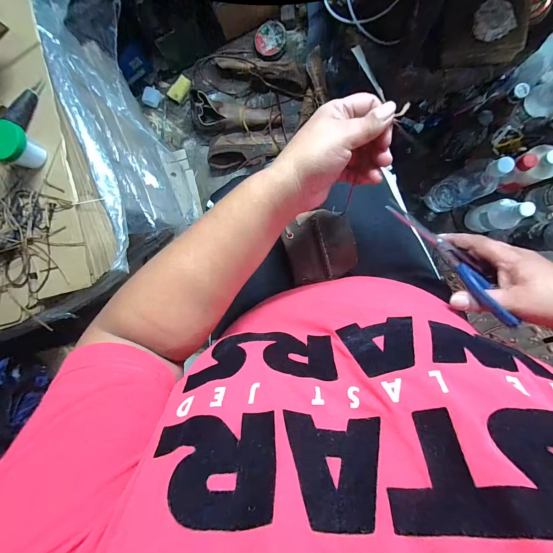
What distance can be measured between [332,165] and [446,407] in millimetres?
183

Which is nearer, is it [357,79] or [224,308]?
[224,308]

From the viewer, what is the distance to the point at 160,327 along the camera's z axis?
0.233 meters

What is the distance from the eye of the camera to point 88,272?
0.383 metres

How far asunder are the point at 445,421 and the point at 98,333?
25.3cm

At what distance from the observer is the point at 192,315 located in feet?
0.789

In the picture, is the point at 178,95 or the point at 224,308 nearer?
the point at 224,308

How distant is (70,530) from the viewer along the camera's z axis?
4.98 inches

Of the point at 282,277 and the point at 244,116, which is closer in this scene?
the point at 282,277

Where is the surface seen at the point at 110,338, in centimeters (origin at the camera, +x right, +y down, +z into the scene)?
(-13.6, 5.1, 22.4)

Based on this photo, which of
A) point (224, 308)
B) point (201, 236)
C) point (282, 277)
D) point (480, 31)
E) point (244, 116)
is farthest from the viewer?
point (244, 116)

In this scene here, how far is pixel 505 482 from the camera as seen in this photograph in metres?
0.121

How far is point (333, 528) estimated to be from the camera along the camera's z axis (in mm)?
124

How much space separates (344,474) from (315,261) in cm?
24.0

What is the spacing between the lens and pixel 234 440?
15.0 centimetres

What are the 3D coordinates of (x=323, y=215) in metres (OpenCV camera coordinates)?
(0.059, -0.077, 0.342)

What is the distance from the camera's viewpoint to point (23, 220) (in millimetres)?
384

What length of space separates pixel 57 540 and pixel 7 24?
613mm

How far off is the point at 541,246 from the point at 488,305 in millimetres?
564

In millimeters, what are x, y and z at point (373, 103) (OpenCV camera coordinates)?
(84, -150, 238)

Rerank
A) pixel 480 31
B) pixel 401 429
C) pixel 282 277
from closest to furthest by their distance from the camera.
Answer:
pixel 401 429, pixel 282 277, pixel 480 31

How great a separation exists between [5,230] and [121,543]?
45.1 centimetres

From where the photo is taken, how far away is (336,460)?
14.6 centimetres
